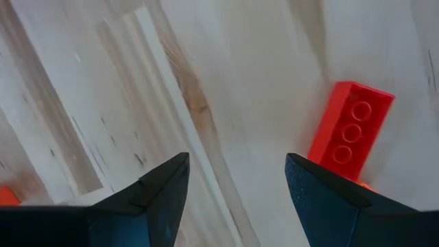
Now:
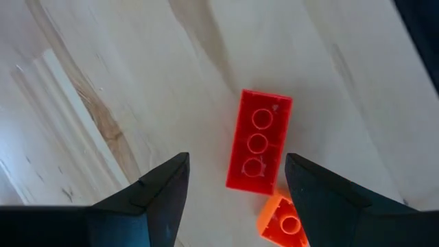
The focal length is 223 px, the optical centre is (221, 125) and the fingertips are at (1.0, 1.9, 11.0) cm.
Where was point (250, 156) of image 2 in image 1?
[342, 144]
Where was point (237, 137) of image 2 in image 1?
[335, 126]
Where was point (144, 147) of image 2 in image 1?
[228, 124]
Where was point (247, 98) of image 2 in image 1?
[353, 90]
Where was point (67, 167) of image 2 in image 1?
[144, 134]
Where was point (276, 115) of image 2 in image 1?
[374, 109]
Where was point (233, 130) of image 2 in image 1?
[319, 116]
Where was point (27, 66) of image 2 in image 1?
[114, 21]
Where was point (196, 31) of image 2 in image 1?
[302, 15]
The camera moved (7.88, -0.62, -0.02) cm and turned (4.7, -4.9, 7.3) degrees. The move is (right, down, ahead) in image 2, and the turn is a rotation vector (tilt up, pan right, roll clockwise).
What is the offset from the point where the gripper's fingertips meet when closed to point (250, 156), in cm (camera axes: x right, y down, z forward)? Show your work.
Same point in image 1: (342, 144)
Lens distortion: small
With the camera's turn undone = (342, 144) rotated by (-4.7, 4.9, -7.3) degrees = (372, 146)
Shift in x = 372 - 250 = 122 px
Pixels from centre = 372 - 221 = 151 px
Depth = (focal length · move right - pixels from centre · move ahead) / shift = (223 · 7.88 - 151 · (-0.02)) / 122 = (1757.24 - (-3.02)) / 122 = 1760.26 / 122 = 14.4 cm
Right of the camera = (x - centre x) · depth / focal length = (250 - 221) · 14.4 / 223 = 1.9 cm
Down from the camera = (y - centre y) · depth / focal length = (156 - 125) · 14.4 / 223 = 2.0 cm
From the fingertips = (right, down, depth) - fingertips = (1.9, 2.0, 14.4) - (1.0, 1.9, 11.0) = (0.9, 0.1, 3.4) cm
Between the fingers? no
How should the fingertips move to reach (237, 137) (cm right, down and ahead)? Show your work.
Same point in image 1: (335, 126)
Lens distortion: small
With the camera's turn undone = (335, 126) rotated by (-4.7, 4.9, -7.3) degrees = (361, 128)
Shift in x = 361 - 237 = 124 px
Pixels from centre = 361 - 221 = 140 px
Depth = (focal length · move right - pixels from centre · move ahead) / shift = (223 · 7.88 - 140 · (-0.02)) / 124 = (1757.24 - (-2.8)) / 124 = 1760.04 / 124 = 14.2 cm
Right of the camera = (x - centre x) · depth / focal length = (237 - 221) · 14.2 / 223 = 1.0 cm
Down from the camera = (y - centre y) · depth / focal length = (137 - 125) · 14.2 / 223 = 0.8 cm
From the fingertips = (right, down, depth) - fingertips = (1.0, 0.8, 14.2) - (1.0, 1.9, 11.0) = (0.0, -1.1, 3.2) cm
Between the fingers? no
